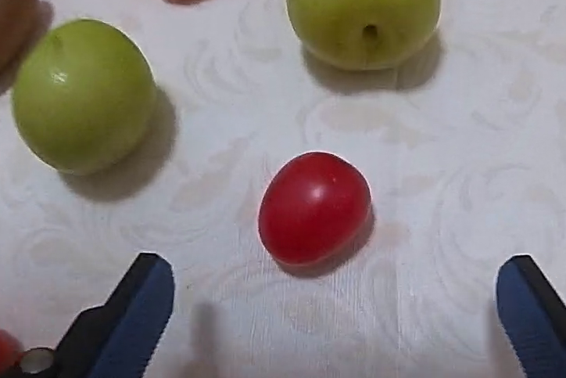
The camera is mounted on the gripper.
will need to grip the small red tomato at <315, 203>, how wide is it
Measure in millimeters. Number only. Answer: 35
